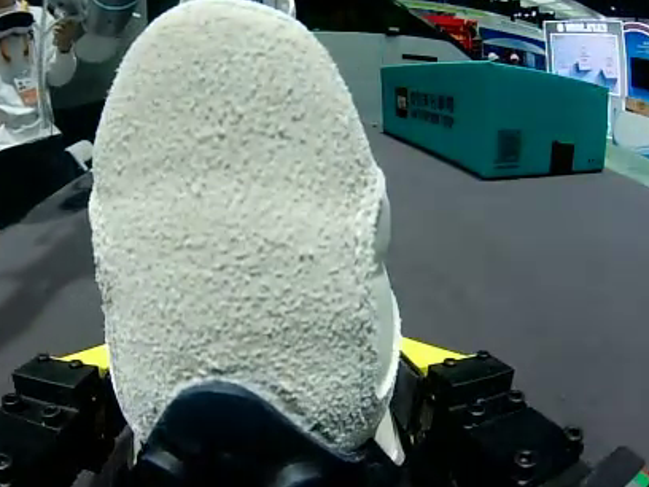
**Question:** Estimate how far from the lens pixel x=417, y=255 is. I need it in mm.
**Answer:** approx. 230 mm

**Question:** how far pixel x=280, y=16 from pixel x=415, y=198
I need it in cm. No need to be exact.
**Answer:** approx. 29 cm

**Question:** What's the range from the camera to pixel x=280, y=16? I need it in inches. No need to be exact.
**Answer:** approx. 2 in

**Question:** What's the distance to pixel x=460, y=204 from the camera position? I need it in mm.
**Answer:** approx. 312 mm

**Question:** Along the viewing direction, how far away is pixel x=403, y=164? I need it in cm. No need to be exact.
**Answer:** approx. 45 cm

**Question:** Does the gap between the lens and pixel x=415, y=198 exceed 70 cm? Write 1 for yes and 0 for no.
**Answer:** 0

